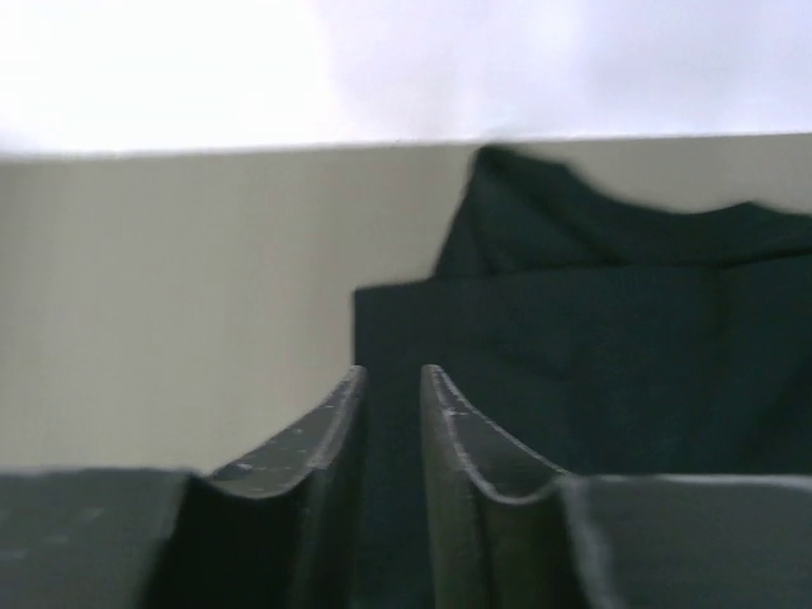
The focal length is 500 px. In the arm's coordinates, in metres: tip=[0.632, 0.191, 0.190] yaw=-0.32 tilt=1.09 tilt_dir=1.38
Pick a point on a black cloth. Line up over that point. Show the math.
Black cloth: at (629, 336)
Going straight down, the gripper lands at: (459, 394)
Offset right in the image ≈ 0.097 m
Offset up in the image ≈ 0.031 m
Image right, in the arm's axes = (cos(yaw), sin(yaw)) = (cos(-0.32), sin(-0.32)) = (0.949, -0.315)
Image up, in the arm's axes = (-sin(yaw), cos(yaw)) = (0.315, 0.949)
Move = offset right * image right + offset up * image up = 0.097 * (0.949, -0.315) + 0.031 * (0.315, 0.949) = (0.102, -0.001) m
Target = tip + move = (0.632, 0.191) + (0.102, -0.001) = (0.734, 0.190) m
Distance to move = sqrt(0.102^2 + (-0.001)^2) = 0.102 m
Lined up before moving (within 0.02 m)? 0.102 >= 0.02, so no
